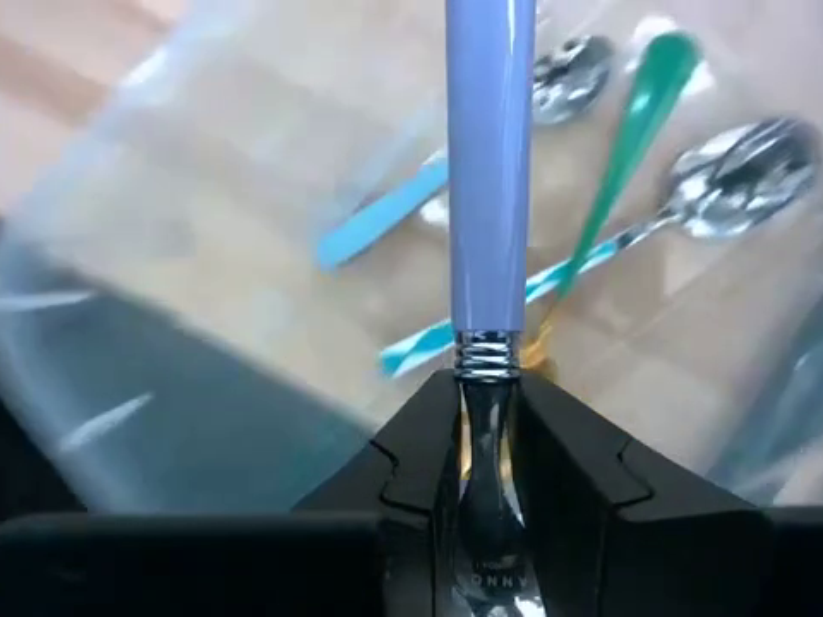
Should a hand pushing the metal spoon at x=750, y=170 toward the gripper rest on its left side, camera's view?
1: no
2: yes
1
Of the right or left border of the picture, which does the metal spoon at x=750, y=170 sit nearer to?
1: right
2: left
1
